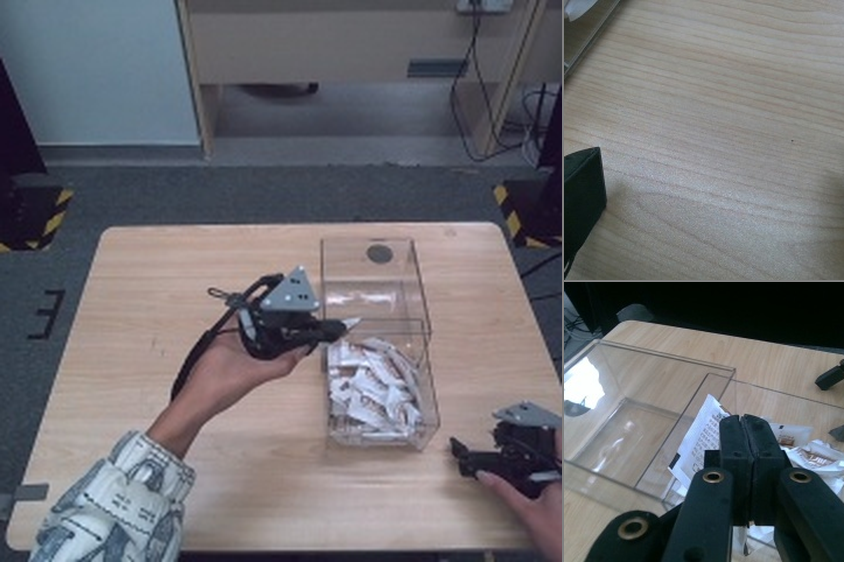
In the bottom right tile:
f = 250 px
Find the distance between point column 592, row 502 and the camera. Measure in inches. 12.0 in
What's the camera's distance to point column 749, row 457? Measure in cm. 8.1 cm
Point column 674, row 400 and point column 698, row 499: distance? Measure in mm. 302 mm
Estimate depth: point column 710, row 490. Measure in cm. 6.7 cm
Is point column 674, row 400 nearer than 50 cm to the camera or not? yes
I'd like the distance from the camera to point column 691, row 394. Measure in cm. 33.2 cm
